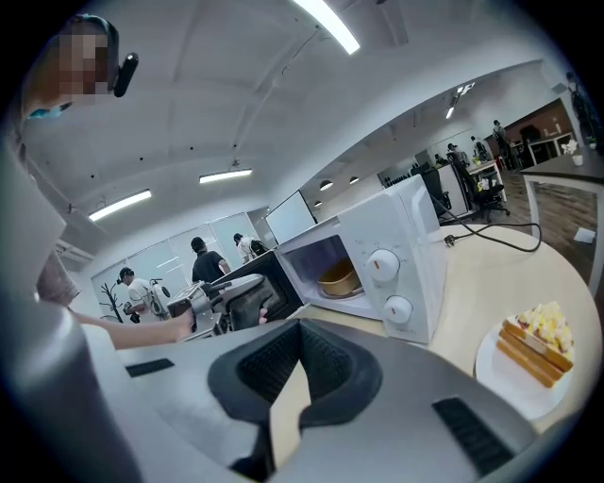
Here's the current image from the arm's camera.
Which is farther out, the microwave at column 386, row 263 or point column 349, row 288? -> Point column 349, row 288 is further away.
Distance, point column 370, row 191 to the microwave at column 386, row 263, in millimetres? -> 4149 millimetres
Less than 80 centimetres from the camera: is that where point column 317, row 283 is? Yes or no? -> Yes.
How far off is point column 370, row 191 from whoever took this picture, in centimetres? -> Its depth is about 357.5 centimetres.
